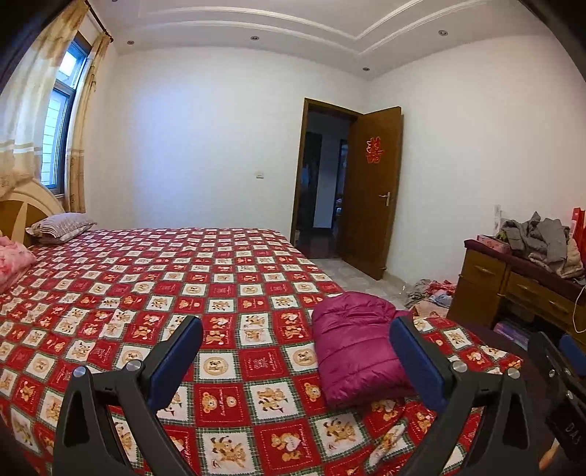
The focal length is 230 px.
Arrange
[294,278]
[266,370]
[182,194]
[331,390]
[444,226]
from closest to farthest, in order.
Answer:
[331,390] → [266,370] → [294,278] → [444,226] → [182,194]

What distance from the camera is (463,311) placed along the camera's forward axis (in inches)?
43.64

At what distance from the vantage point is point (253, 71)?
199.0 cm

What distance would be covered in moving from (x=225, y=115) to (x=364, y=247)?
7.603 feet

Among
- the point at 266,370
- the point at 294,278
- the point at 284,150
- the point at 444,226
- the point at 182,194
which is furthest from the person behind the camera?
the point at 284,150

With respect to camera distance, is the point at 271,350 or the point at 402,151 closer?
the point at 271,350

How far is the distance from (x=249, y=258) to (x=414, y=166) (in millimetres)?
2036

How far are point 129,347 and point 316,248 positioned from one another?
325.3 cm

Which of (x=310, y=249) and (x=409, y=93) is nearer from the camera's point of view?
(x=409, y=93)

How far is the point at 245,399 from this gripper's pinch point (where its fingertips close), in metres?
0.30

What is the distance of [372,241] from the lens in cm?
267.6

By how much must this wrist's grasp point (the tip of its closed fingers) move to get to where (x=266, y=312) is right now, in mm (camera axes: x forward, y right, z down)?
(455, -76, 127)

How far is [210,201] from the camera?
2288 mm

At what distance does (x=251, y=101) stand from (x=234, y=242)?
6.214 feet

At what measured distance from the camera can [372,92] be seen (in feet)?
8.05

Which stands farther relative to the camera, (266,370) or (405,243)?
(405,243)

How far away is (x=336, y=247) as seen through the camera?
12.018 ft

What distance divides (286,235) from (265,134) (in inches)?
49.21

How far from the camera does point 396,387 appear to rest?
0.980 ft

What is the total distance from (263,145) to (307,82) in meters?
1.07

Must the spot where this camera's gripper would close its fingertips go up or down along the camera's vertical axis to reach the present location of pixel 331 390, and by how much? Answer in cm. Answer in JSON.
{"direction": "down", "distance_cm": 19.4}

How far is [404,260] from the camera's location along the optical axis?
7.522 feet

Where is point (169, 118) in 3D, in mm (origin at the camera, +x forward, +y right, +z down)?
(1807, -1333, -1418)

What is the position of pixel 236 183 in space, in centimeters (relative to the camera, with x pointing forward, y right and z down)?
(235.7, -64.9, -75.4)

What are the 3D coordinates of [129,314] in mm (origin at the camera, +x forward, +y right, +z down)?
(475, -450, 169)

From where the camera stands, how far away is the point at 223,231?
1.49m

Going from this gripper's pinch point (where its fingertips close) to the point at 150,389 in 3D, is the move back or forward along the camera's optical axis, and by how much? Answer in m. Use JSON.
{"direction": "back", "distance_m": 0.069}
